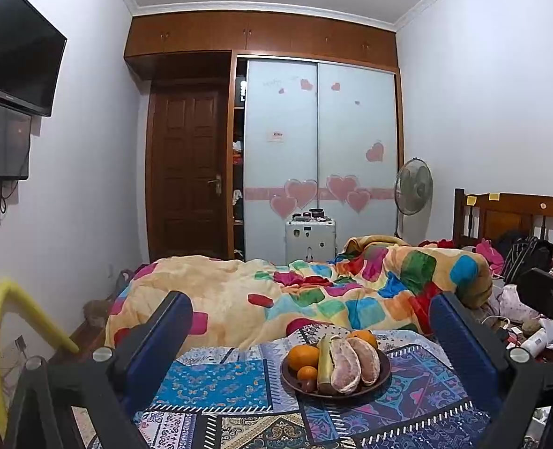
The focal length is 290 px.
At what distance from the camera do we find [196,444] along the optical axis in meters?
0.30

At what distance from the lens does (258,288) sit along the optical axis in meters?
0.99

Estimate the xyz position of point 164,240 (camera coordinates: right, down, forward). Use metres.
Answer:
(-1.169, 0.177, 2.850)

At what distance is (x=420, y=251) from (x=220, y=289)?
0.72 meters

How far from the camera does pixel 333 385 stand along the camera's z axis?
369 mm

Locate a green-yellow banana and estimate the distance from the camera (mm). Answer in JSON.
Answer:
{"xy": [325, 362], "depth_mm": 422}

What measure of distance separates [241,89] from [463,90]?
1.76 metres

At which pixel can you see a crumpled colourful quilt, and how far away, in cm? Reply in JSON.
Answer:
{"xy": [311, 289], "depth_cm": 100.9}

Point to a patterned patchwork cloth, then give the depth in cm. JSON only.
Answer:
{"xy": [292, 439], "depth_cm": 31.1}

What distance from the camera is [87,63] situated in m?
1.41

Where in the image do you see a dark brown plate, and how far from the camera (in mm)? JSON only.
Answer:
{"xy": [380, 379], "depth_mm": 404}

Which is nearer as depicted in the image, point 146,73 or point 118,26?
point 118,26

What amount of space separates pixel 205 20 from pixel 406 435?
2.83 m

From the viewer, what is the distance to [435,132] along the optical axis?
190.5 cm

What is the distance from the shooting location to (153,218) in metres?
2.82

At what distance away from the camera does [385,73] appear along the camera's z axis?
2299mm

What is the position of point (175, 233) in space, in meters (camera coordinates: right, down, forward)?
(-1.050, 0.102, 2.850)

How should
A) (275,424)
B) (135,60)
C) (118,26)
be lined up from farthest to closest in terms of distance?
(135,60), (118,26), (275,424)

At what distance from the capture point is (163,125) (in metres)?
2.71

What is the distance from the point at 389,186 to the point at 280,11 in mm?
1894

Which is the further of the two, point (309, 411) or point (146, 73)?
point (146, 73)
